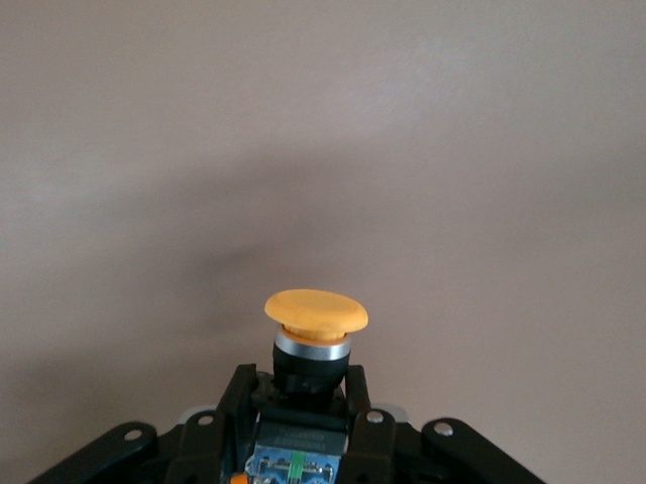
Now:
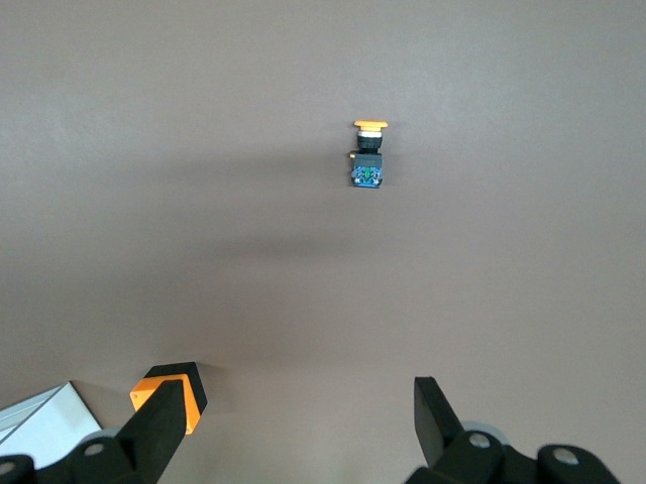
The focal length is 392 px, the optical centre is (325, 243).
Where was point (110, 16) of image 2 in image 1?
[65, 18]
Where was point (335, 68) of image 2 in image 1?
[392, 27]
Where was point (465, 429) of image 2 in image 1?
on the gripper
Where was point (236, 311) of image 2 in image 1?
hidden
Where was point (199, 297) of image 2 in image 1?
hidden
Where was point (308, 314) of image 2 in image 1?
[402, 363]
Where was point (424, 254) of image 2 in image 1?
[546, 257]
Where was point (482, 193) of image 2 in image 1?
[617, 160]
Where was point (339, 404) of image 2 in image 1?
hidden
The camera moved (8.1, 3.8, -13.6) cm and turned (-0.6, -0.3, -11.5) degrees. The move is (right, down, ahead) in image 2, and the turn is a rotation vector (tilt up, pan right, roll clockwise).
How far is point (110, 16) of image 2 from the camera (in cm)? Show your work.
In image 1: (65, 18)
Lens distortion: small
Without the rotation = (65, 18) rotated by (0.6, 0.3, 11.5) degrees = (117, -34)
Disparity in y = -34 − 16 = -50 px
Pixels from centre = -34 − 243 = -277 px
Depth = (focal length × move down − pixels from centre × move ahead) ÷ disparity = (392 × 3.8 − (-277) × (-13.6)) ÷ (-50) = (1489.6 − 3767.2) ÷ (-50) = -2277.6 ÷ (-50) = 45.6 cm
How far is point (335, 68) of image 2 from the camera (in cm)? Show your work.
In image 1: (392, 27)
Lens distortion: small
Without the rotation = (392, 27) rotated by (0.6, 0.3, 11.5) degrees = (437, 39)
Disparity in x = 437 − 335 = 102 px
Pixels from centre = 437 − 325 = 112 px
Depth = (focal length × move right − pixels from centre × move ahead) ÷ disparity = (392 × 8.1 − 112 × (-13.6)) ÷ 102 = (3175.2 − (-1523.2)) ÷ 102 = 4698.4 ÷ 102 = 46.1 cm
